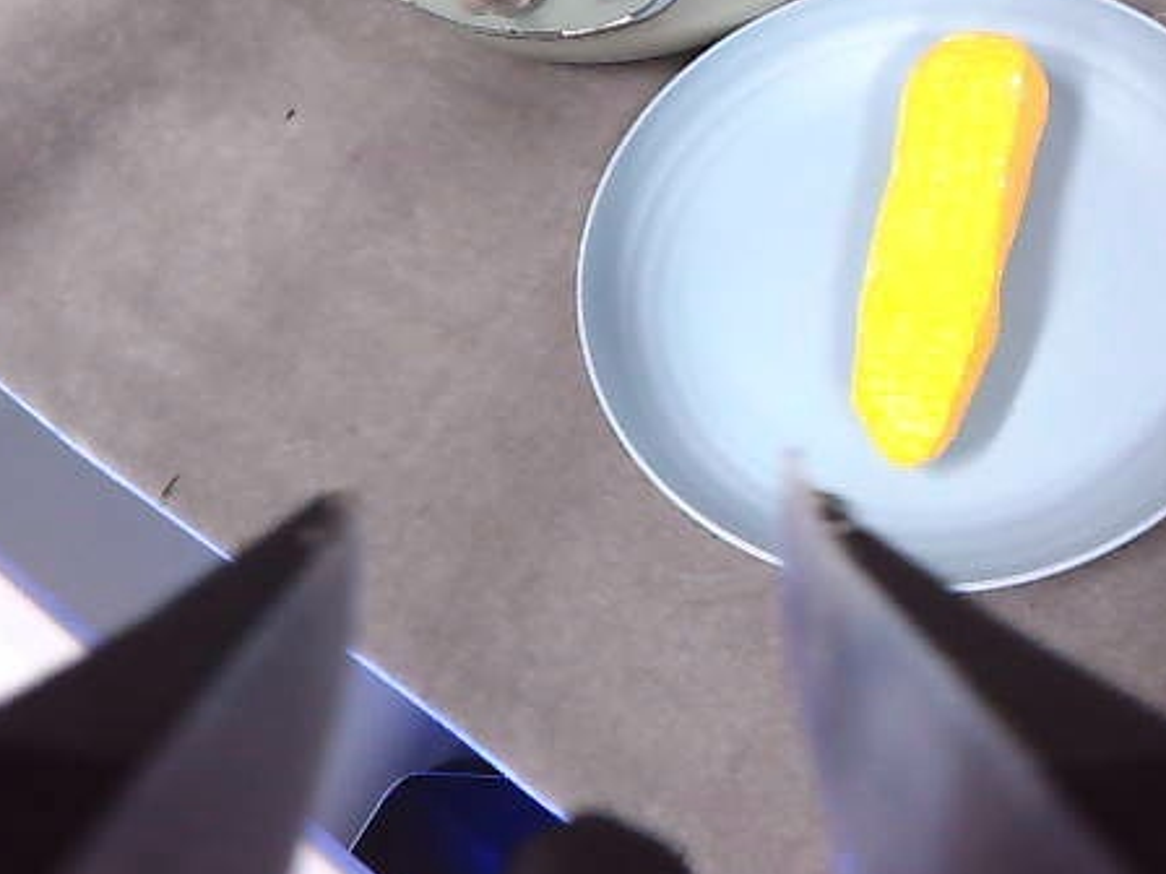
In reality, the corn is 3.5 cm wide.
